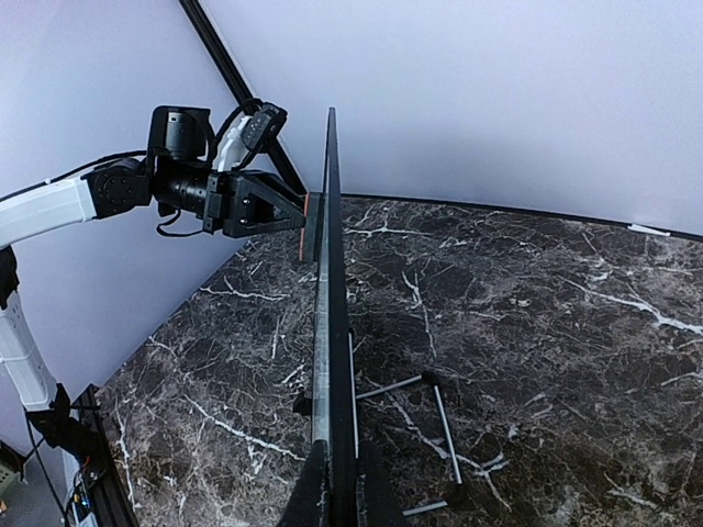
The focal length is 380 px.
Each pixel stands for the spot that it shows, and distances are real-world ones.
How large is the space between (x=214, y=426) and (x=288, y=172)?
26.72 inches

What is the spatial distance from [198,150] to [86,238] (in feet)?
1.524

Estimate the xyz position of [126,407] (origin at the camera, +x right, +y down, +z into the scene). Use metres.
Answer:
(-0.399, 0.265, 0.587)

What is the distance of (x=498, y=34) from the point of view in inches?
15.61

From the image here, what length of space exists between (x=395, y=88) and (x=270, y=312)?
1.409ft

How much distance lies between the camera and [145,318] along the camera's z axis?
2.568 ft

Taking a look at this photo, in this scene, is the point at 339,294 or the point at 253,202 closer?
the point at 339,294

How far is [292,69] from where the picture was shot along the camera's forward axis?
2.267ft

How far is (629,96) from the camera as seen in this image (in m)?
0.329

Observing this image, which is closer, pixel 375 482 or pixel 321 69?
pixel 375 482

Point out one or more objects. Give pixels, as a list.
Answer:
- board [325,329]

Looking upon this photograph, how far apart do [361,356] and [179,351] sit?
1.257 feet

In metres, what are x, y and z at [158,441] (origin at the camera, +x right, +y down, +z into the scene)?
(-0.283, 0.274, 0.492)

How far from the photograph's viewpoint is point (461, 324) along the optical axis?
436 mm

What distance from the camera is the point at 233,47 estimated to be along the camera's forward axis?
75.1cm

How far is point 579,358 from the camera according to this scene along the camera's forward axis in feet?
1.076

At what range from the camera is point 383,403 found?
401 mm

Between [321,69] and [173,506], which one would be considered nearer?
[173,506]
